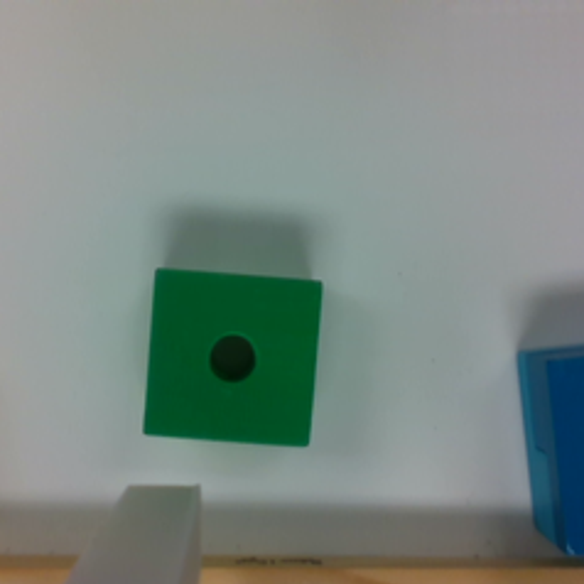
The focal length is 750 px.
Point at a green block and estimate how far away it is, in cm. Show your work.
Pixel: (234, 337)
Edges: (149, 351), (316, 364)
Size in pixels = sqrt((316 - 149)^2 + (364 - 351)^2) = 168 px
Real size: about 5.9 cm
Distance = focal length * real size / size in pixels = 750 * 5.9 / 168 = 26.3 cm
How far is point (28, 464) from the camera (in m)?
0.296
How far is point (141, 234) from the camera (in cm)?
29.4
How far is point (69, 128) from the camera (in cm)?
29.3
